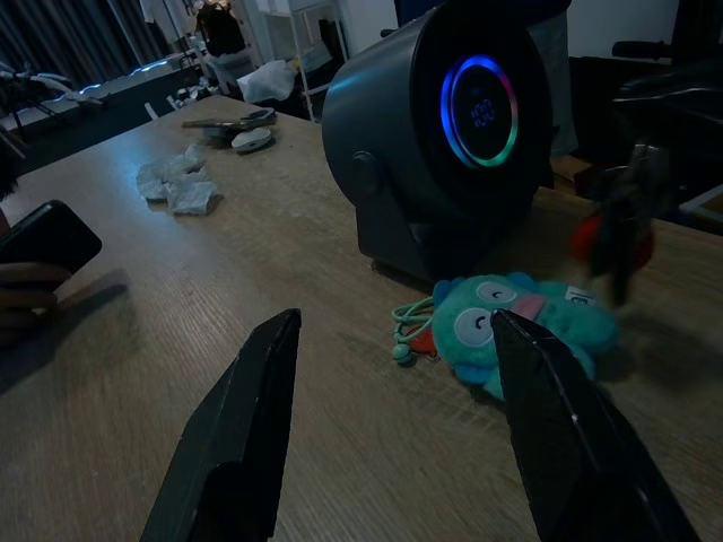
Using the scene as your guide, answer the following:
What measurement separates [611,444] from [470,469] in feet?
0.558

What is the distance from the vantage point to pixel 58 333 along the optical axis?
404mm

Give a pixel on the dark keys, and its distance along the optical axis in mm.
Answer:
(610, 243), 212 mm

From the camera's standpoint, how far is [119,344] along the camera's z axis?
1.207ft

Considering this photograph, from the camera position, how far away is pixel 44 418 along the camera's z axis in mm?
323

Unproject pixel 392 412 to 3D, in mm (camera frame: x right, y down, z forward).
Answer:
(15, 79, 255)

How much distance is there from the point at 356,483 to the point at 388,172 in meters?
0.171

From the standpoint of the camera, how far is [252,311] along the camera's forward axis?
0.359 meters

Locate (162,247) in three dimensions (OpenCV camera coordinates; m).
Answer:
(-0.211, -0.022, 0.480)

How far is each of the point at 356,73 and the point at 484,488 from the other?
9.51 inches

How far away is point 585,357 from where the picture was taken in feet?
0.745

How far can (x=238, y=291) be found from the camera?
383 millimetres

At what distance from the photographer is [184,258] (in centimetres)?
45.0

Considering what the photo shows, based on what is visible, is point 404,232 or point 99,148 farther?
point 99,148

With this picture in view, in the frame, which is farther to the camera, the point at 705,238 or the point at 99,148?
the point at 99,148

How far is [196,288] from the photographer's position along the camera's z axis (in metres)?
0.404

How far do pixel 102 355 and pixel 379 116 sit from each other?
28.2 cm

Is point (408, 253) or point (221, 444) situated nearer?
point (221, 444)
